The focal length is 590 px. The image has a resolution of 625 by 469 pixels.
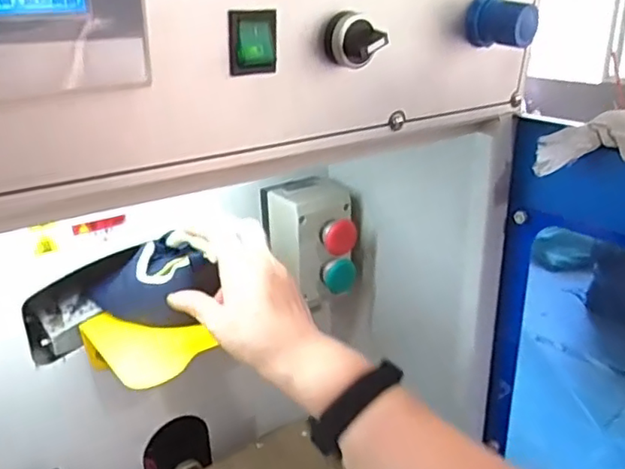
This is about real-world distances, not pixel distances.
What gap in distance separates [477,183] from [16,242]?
1.280 ft

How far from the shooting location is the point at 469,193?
505mm

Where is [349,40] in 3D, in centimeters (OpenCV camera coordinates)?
(2.0, -10.4, 31.6)

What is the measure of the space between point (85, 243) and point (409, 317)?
0.314 metres

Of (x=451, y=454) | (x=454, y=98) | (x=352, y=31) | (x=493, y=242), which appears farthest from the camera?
(x=493, y=242)

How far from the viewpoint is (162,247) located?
0.578 metres

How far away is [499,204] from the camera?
1.637 feet

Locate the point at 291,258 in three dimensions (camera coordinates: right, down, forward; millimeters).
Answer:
(-21, 26, 629)

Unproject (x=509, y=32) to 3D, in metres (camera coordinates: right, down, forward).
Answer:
(0.126, -0.129, 0.372)

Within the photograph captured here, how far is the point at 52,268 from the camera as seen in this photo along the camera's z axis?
21.02 inches

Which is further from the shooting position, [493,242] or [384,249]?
[384,249]

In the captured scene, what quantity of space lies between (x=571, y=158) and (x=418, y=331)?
0.237 metres

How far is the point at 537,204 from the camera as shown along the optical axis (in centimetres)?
48.6

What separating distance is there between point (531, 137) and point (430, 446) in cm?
25.9

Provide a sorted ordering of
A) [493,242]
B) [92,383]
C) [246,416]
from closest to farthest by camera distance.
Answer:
[493,242] → [92,383] → [246,416]

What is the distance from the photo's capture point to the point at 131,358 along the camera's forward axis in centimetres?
51.0

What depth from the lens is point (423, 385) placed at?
589 millimetres

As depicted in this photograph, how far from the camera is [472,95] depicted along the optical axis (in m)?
0.414

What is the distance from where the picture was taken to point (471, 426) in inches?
22.34

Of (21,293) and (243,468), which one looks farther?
(243,468)

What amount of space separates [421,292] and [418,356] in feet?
0.220

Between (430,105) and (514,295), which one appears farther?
(514,295)

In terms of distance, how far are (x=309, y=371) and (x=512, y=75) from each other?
0.889ft
